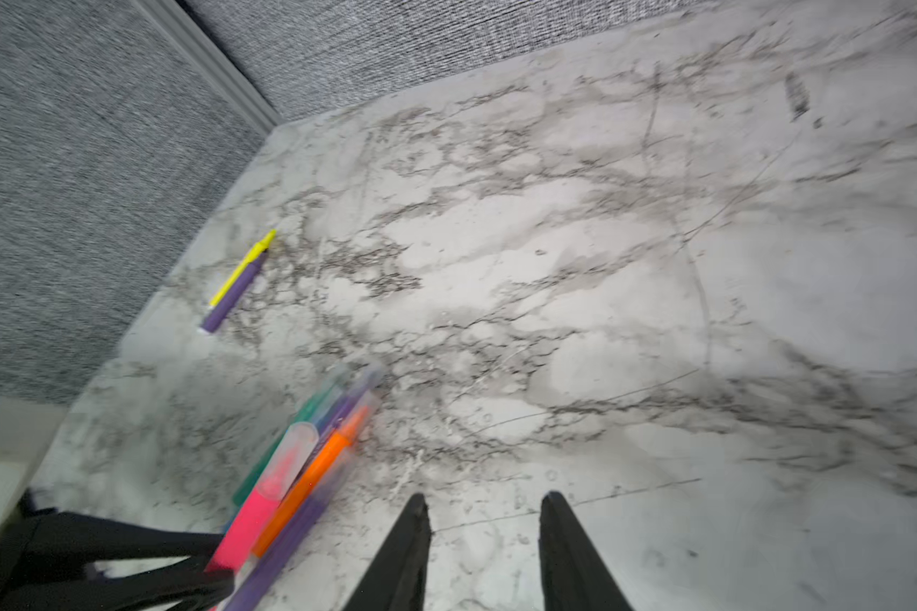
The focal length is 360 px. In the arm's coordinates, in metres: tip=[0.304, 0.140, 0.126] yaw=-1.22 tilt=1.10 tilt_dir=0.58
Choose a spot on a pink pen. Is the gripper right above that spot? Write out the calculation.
Pink pen: pixel (298, 441)
Going straight down, the gripper lands at: (583, 545)
Offset right in the image ≈ -0.124 m
Offset up in the image ≈ 0.041 m
Image right, in the arm's axes = (cos(yaw), sin(yaw)) = (cos(-1.22), sin(-1.22)) = (0.344, -0.939)
Image up, in the arm's axes = (-sin(yaw), cos(yaw)) = (0.939, 0.344)
Move = offset right × image right + offset up × image up = -0.124 × (0.344, -0.939) + 0.041 × (0.939, 0.344) = (-0.004, 0.131) m
Target = tip + move = (0.304, 0.140) + (-0.004, 0.131) = (0.300, 0.271) m
Length of the move = √((-0.004)² + 0.131²) = 0.131 m
Lined up (within 0.02 m)? 0.131 ≥ 0.02, so no
